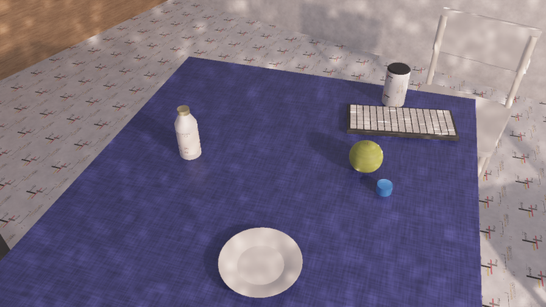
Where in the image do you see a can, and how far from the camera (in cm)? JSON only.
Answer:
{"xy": [395, 84], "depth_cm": 130.8}

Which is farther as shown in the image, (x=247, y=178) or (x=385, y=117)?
(x=385, y=117)

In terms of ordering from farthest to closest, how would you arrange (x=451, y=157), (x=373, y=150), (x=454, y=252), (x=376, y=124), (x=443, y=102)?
(x=443, y=102) > (x=376, y=124) > (x=451, y=157) > (x=373, y=150) > (x=454, y=252)

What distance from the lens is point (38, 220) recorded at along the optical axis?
1049mm

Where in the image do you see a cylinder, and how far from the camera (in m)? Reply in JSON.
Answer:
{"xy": [384, 187], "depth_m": 1.080}

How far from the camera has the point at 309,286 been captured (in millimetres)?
907

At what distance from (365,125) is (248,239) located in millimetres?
499

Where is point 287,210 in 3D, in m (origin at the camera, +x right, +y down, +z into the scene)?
(0.033, 0.132, 1.062)

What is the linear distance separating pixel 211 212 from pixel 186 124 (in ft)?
0.77

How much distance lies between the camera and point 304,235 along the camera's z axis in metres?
1.00

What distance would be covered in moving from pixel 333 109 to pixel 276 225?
0.48m

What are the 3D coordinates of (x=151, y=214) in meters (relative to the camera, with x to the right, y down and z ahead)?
(-0.282, 0.140, 1.059)

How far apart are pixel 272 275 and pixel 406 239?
0.30 m

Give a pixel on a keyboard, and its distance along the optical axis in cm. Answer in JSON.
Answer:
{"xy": [401, 122], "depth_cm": 128.3}

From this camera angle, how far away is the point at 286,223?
40.64 inches

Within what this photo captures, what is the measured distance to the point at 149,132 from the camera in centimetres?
129.3

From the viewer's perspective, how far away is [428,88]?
2.28m

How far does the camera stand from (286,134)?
1.28 meters

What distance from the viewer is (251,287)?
0.90 metres

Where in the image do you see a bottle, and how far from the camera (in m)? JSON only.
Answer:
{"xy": [187, 134], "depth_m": 1.147}
